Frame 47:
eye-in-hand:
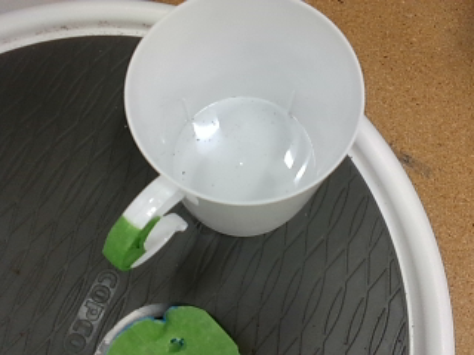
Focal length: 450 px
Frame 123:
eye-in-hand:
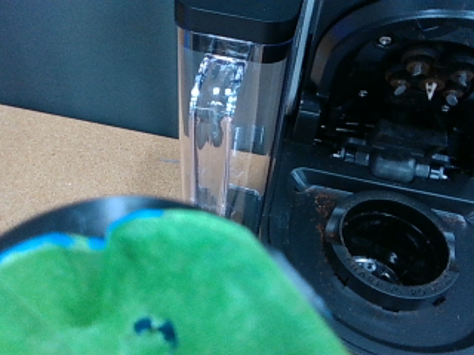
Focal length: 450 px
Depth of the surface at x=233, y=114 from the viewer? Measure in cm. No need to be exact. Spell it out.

Twenty-seven centimetres

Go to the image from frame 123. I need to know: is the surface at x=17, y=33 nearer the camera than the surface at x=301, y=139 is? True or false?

False

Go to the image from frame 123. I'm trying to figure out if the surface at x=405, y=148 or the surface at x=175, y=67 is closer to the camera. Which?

The surface at x=405, y=148

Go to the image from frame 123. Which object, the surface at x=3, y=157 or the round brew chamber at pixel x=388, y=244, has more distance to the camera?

The surface at x=3, y=157

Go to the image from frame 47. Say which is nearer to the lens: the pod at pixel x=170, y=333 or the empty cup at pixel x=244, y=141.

The pod

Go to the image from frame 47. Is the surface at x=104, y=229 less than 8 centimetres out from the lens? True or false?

False

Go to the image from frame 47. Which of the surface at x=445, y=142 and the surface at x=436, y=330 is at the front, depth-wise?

The surface at x=436, y=330

